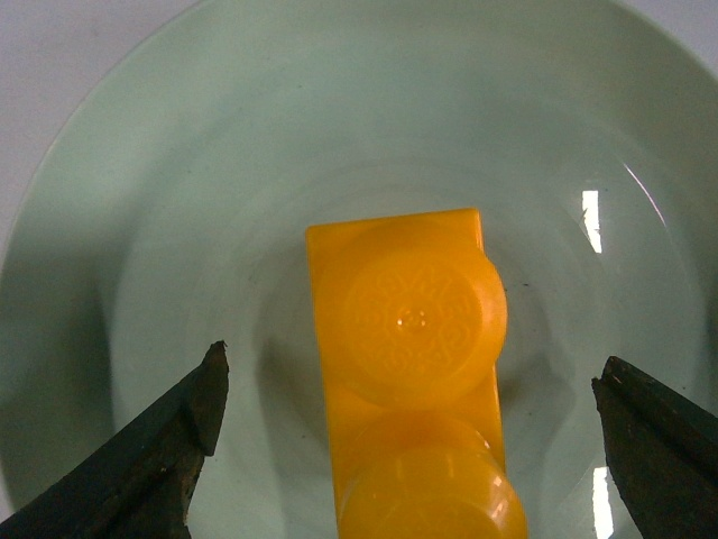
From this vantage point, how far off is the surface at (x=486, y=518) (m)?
It's about 0.067 m away.
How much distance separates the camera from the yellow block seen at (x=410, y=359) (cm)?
That's 7.0 cm.
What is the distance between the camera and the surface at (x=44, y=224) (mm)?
Estimated at 99 mm.
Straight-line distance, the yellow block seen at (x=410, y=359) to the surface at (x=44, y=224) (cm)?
Estimated: 8.6 cm.
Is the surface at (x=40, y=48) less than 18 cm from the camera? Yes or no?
yes
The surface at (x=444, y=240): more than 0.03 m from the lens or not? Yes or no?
yes
